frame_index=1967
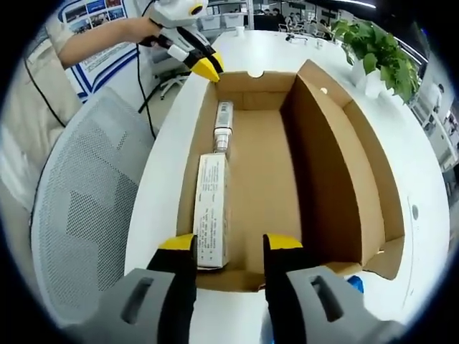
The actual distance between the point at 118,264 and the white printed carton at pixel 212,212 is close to 242 mm.
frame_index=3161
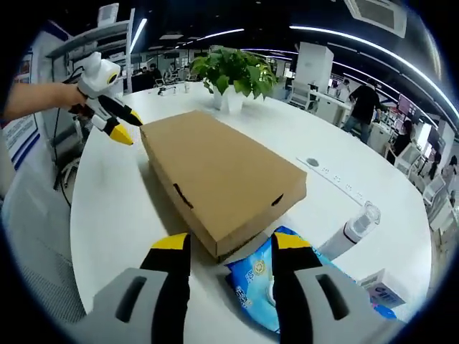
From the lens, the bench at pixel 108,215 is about 199 mm away.
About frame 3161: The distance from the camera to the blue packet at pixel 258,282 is 126 mm.
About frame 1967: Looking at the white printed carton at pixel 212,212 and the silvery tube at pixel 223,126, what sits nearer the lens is the white printed carton.
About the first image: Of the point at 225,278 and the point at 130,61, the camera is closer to the point at 225,278.
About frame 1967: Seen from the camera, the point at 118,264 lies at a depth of 181 mm.
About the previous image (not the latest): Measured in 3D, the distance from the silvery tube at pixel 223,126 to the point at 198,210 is 147 mm.
